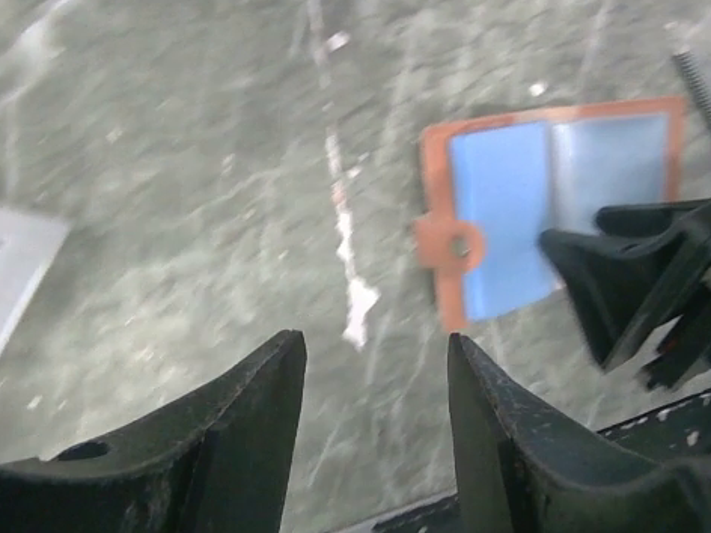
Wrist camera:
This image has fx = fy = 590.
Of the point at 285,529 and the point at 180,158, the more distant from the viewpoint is the point at 285,529.
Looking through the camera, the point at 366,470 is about 32.7 cm away.
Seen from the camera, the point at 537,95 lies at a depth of 30.9 cm.
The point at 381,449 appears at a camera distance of 32.7 cm.
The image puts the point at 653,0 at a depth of 31.9 cm.
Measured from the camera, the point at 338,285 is 29.7 cm away.
